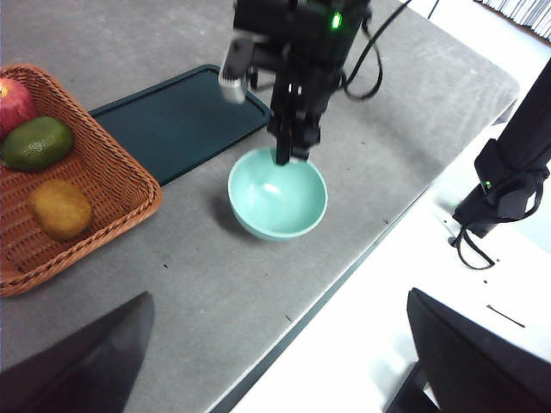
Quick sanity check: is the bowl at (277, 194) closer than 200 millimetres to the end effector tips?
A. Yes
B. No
B
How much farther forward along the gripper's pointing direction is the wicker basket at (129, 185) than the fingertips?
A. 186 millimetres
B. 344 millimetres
B
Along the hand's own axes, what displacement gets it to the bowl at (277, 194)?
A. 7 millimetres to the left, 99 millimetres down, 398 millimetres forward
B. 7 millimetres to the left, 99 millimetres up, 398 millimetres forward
A
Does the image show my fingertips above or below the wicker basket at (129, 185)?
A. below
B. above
A
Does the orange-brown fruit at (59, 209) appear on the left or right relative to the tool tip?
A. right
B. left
B
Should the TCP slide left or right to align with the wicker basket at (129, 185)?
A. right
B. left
B
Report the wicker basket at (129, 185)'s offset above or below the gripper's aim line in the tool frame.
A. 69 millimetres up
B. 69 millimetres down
B
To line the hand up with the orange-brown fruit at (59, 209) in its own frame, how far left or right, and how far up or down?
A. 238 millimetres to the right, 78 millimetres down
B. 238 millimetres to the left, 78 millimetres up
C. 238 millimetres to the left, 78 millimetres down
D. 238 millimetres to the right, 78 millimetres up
C
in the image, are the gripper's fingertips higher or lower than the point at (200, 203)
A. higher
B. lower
B
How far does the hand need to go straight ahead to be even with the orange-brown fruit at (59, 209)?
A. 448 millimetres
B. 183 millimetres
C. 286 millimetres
C
